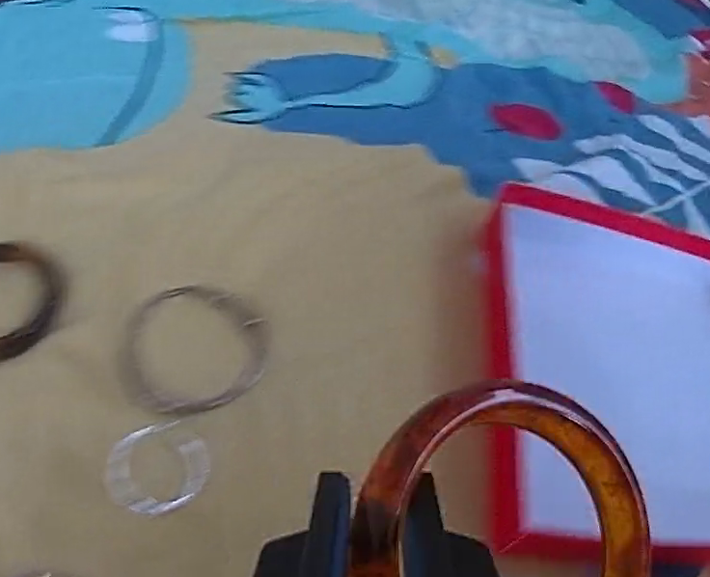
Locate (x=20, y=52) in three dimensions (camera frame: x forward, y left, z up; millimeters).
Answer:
(433, 293, 212)

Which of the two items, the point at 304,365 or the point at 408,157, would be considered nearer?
the point at 304,365

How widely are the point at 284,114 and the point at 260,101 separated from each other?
2.4 cm

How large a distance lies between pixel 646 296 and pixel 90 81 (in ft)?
1.417

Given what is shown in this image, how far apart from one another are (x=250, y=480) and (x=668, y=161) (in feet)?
1.441

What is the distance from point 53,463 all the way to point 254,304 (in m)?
0.128

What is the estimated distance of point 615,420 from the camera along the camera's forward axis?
0.942 feet

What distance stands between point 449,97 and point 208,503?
1.192 ft

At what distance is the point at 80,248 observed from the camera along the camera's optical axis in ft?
1.000

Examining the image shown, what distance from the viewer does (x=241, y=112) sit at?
0.404m

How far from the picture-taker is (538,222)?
344mm

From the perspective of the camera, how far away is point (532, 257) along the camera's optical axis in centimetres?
34.4

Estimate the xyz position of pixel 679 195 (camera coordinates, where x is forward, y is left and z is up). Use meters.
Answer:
(0.433, -0.266, 0.081)

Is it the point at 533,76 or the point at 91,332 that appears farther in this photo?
the point at 533,76

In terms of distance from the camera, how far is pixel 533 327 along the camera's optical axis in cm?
31.7

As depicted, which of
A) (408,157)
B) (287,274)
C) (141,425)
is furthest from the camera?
(408,157)

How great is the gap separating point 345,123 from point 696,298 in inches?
10.73

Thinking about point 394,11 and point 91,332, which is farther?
point 394,11

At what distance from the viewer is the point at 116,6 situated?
0.505m

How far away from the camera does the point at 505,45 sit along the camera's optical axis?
552mm

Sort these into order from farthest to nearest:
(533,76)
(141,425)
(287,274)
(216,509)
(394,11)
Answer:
(394,11), (533,76), (287,274), (141,425), (216,509)

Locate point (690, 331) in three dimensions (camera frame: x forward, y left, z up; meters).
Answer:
(0.335, -0.213, -0.024)

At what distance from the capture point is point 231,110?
1.326 ft
